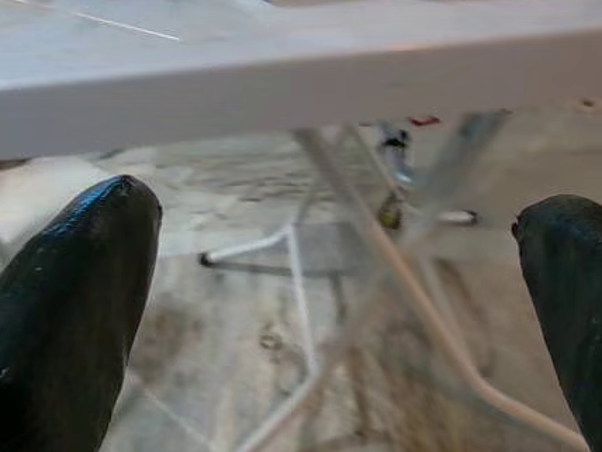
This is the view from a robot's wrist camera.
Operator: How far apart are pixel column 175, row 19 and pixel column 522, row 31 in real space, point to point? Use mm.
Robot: I get 179 millimeters.
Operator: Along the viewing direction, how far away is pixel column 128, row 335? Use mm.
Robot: Roughly 88 millimeters from the viewpoint.
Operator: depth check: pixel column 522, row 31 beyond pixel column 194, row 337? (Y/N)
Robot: N
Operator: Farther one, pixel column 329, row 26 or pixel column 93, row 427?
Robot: The more distant is pixel column 329, row 26.
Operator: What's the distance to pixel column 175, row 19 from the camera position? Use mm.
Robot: Approximately 307 millimeters.
